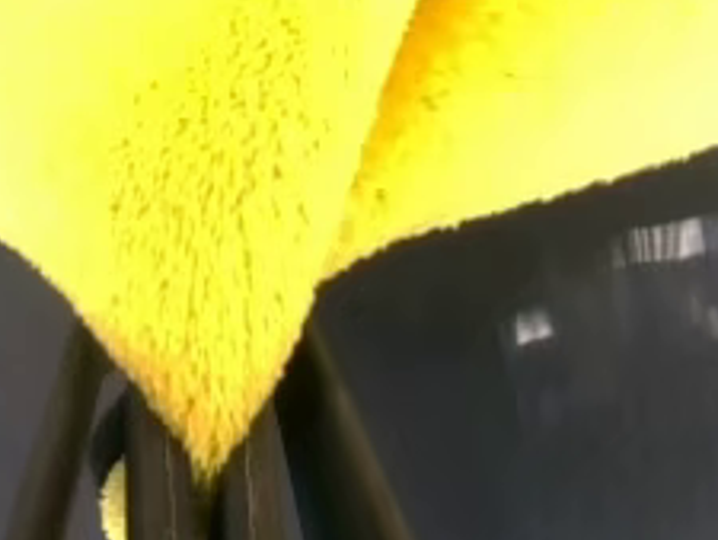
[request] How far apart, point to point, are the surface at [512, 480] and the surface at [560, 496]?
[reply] 1.4 cm
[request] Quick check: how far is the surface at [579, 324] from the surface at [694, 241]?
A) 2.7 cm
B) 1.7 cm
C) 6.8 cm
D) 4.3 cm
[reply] A
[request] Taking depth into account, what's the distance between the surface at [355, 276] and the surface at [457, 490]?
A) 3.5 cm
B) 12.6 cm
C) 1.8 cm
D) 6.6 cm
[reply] D
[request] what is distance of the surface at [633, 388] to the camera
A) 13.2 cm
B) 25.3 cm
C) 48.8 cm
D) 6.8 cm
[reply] B
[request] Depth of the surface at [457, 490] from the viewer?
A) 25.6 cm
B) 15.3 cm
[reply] A
